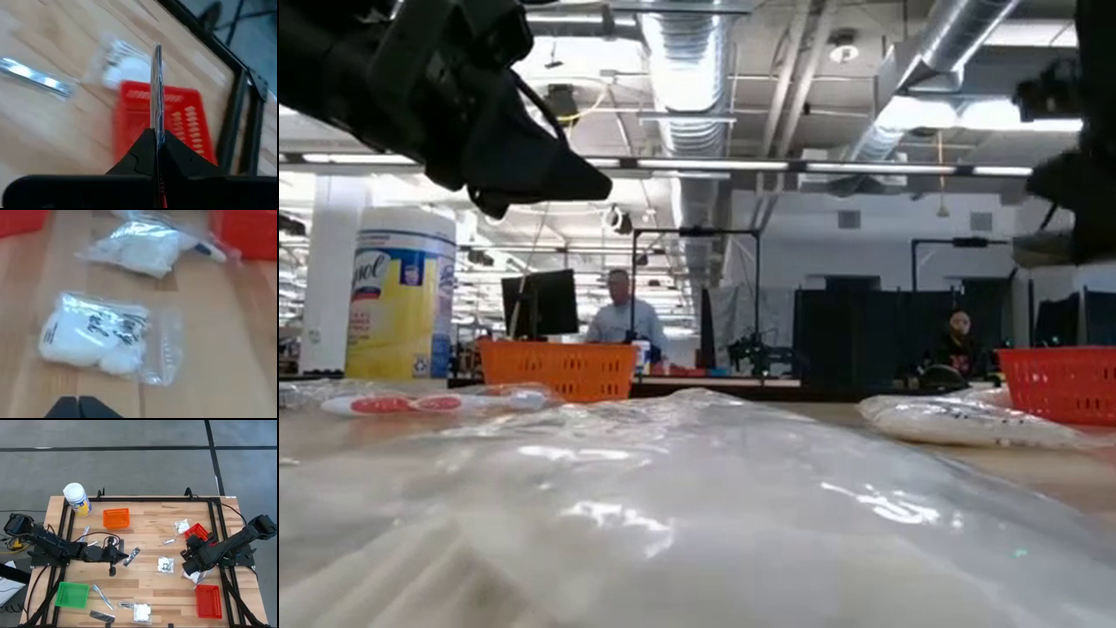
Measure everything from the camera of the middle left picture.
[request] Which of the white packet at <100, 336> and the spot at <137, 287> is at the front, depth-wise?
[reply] The white packet at <100, 336>
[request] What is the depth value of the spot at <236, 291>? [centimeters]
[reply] 43.2 cm
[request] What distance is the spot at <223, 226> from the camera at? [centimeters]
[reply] 46.9 cm
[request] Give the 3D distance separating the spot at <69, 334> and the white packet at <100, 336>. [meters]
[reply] 0.024 m
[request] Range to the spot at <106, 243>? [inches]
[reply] 17.2 in
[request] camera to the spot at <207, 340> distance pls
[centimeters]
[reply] 36.4 cm
